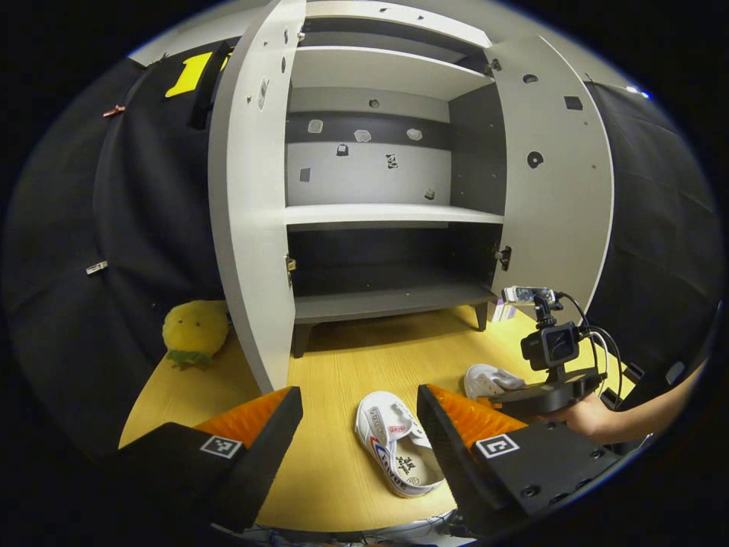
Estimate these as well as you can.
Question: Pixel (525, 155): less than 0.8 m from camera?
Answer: Yep.

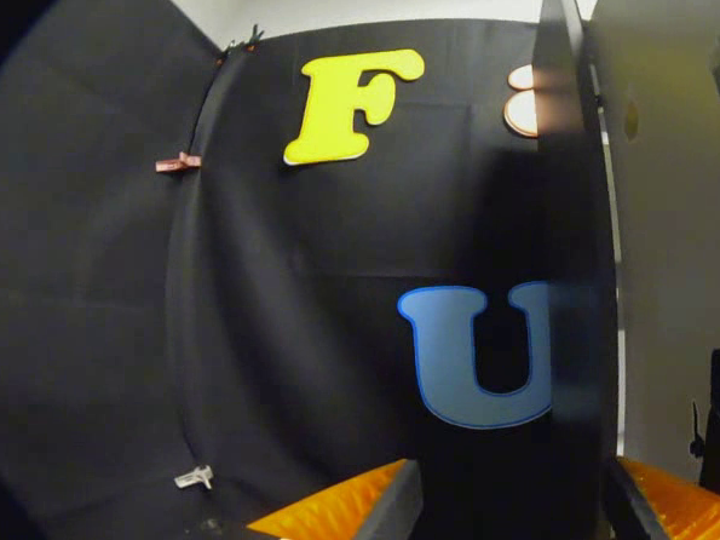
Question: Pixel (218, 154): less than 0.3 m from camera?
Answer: Nope.

